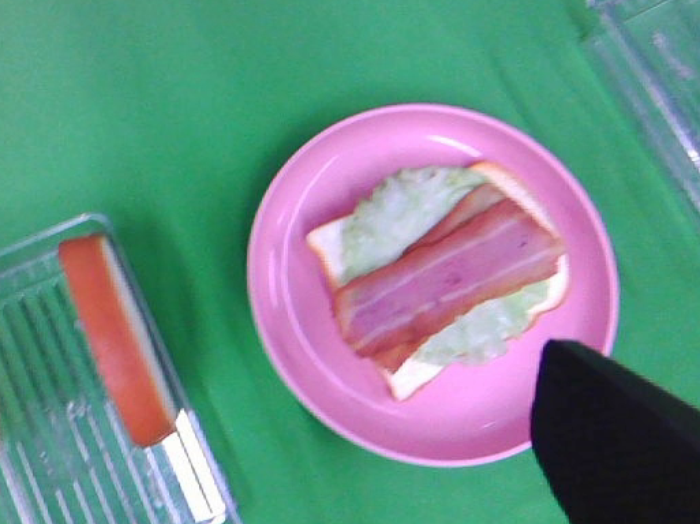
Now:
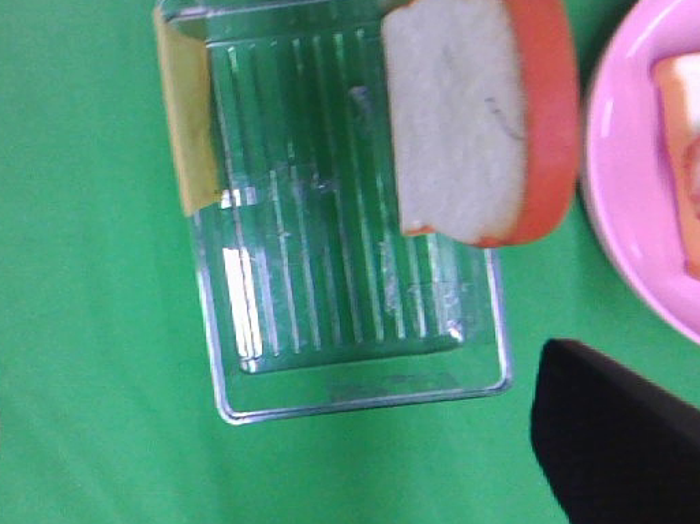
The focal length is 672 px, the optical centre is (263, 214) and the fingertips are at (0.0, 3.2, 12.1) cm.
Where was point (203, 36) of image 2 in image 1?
out of view
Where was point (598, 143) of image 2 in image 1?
[271, 314]
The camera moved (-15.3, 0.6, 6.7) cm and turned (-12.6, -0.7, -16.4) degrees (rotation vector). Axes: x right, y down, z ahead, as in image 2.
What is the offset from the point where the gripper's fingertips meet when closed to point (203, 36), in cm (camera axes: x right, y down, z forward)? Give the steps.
Match in image 1: out of view, so can't triangulate
Depth by eye ~ 33.1 cm
Right of the camera = (x - centre x) * depth / focal length = (203 - 263) * 33.1 / 672 = -3.0 cm
Down from the camera = (y - centre y) * depth / focal length = (36 - 214) * 33.1 / 672 = -8.8 cm
From the fingertips = (right, down, depth) - fingertips = (-3.0, -8.8, 33.1) - (0.0, 3.2, 12.1) = (-3.0, -12.0, 21.0) cm
Between the fingers? no
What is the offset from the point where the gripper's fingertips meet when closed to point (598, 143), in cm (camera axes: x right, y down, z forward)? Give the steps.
Match in image 1: (271, 314)
Lens distortion: small
With the camera's turn undone = (271, 314) rotated by (12.6, 0.7, 16.4) degrees = (272, 167)
Shift in x = 272 - 598 = -326 px
Pixels from centre = 272 - 263 = 9 px
Depth = (focal length * move right - pixels from centre * move ahead) / shift = (672 * (-15.3) - 9 * 6.7) / (-326) = (-10281.6 - 60.3) / (-326) = -10341.9 / (-326) = 31.7 cm
Right of the camera ~ 15.6 cm
Down from the camera ~ -3.3 cm
From the fingertips = (right, down, depth) - fingertips = (15.6, -3.3, 31.7) - (0.0, 3.2, 12.1) = (15.6, -6.5, 19.6) cm
Between the fingers? no
